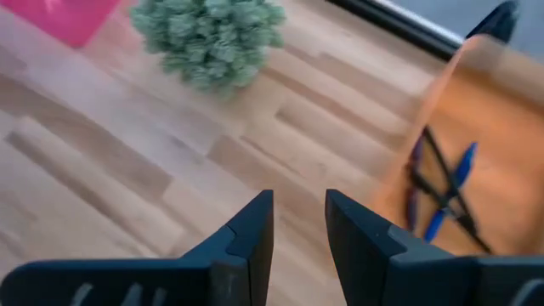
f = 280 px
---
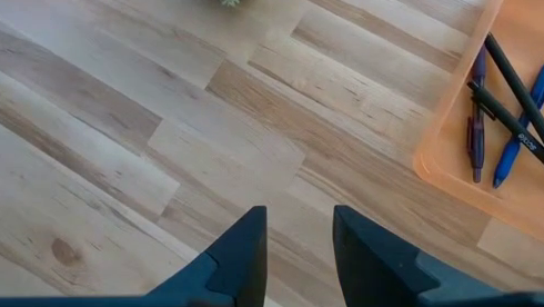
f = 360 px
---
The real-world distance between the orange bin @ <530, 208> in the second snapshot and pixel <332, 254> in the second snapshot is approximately 18.2 cm.
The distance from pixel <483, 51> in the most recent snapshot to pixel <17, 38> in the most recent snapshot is 46.9 cm.
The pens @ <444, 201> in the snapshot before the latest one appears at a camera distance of 31.0 cm.
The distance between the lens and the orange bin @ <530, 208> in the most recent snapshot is 31.9 cm.
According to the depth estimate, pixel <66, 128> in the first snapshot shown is 37.0 cm from the camera.
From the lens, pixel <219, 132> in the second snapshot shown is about 34.4 cm away.
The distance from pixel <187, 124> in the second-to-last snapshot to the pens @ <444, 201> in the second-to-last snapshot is 32.6 cm.
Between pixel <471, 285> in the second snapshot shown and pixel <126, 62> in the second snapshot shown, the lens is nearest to pixel <471, 285> in the second snapshot shown.
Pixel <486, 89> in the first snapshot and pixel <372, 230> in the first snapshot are 38.3 cm apart.
